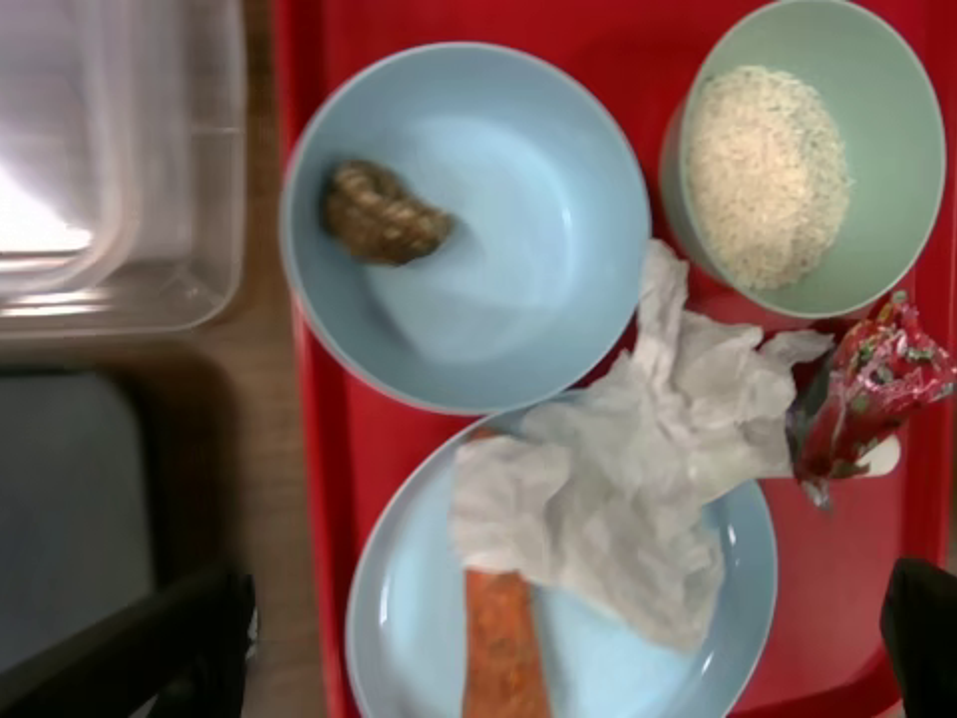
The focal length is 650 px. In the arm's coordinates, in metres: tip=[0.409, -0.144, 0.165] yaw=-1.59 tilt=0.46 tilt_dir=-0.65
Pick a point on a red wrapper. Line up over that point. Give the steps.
Red wrapper: at (870, 389)
Where the gripper would land: (450, 407)
Error right in the picture ~ 0.200 m
Error up in the picture ~ 0.003 m
Picture right, in the arm's axes = (cos(yaw), sin(yaw)) = (cos(-1.59), sin(-1.59)) = (-0.019, -1.000)
Picture up, in the arm's axes = (-sin(yaw), cos(yaw)) = (1.000, -0.019)
Move = error right * picture right + error up * picture up = 0.200 * (-0.019, -1.000) + 0.003 * (1.000, -0.019) = (-0.001, -0.200) m
Goal = tip + move = (0.409, -0.144) + (-0.001, -0.200) = (0.408, -0.344) m
Length of the move = sqrt((-0.001)**2 + (-0.200)**2) = 0.200 m
Lined up already (within 0.02 m)? 0.200 >= 0.02, so no
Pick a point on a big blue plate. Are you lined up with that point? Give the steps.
Big blue plate: at (395, 619)
Where the gripper would land: (450, 407)
Error right in the picture ~ -0.023 m
Error up in the picture ~ -0.086 m
Picture right, in the arm's axes = (cos(yaw), sin(yaw)) = (cos(-1.59), sin(-1.59)) = (-0.019, -1.000)
Picture up, in the arm's axes = (-sin(yaw), cos(yaw)) = (1.000, -0.019)
Move = error right * picture right + error up * picture up = -0.023 * (-0.019, -1.000) + (-0.086) * (1.000, -0.019) = (-0.086, 0.025) m
Goal = tip + move = (0.409, -0.144) + (-0.086, 0.025) = (0.323, -0.119) m
Length of the move = sqrt((-0.086)**2 + 0.025**2) = 0.090 m
Lined up (within 0.02 m)? 0.090 >= 0.02, so no
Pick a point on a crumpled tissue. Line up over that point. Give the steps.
Crumpled tissue: at (615, 469)
Where the gripper would land: (450, 407)
Error right in the picture ~ 0.056 m
Error up in the picture ~ -0.019 m
Picture right, in the arm's axes = (cos(yaw), sin(yaw)) = (cos(-1.59), sin(-1.59)) = (-0.019, -1.000)
Picture up, in the arm's axes = (-sin(yaw), cos(yaw)) = (1.000, -0.019)
Move = error right * picture right + error up * picture up = 0.056 * (-0.019, -1.000) + (-0.019) * (1.000, -0.019) = (-0.020, -0.056) m
Goal = tip + move = (0.409, -0.144) + (-0.020, -0.056) = (0.389, -0.200) m
Length of the move = sqrt((-0.020)**2 + (-0.056)**2) = 0.059 m
Lined up already (within 0.02 m)? 0.059 >= 0.02, so no
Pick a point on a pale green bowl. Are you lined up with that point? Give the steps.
Pale green bowl: at (902, 120)
Where the gripper would land: (450, 407)
Error right in the picture ~ 0.183 m
Error up in the picture ~ 0.121 m
Picture right, in the arm's axes = (cos(yaw), sin(yaw)) = (cos(-1.59), sin(-1.59)) = (-0.019, -1.000)
Picture up, in the arm's axes = (-sin(yaw), cos(yaw)) = (1.000, -0.019)
Move = error right * picture right + error up * picture up = 0.183 * (-0.019, -1.000) + 0.121 * (1.000, -0.019) = (0.118, -0.185) m
Goal = tip + move = (0.409, -0.144) + (0.118, -0.185) = (0.527, -0.329) m
Length of the move = sqrt(0.118**2 + (-0.185)**2) = 0.219 m
Lined up (within 0.02 m)? 0.219 >= 0.02, so no
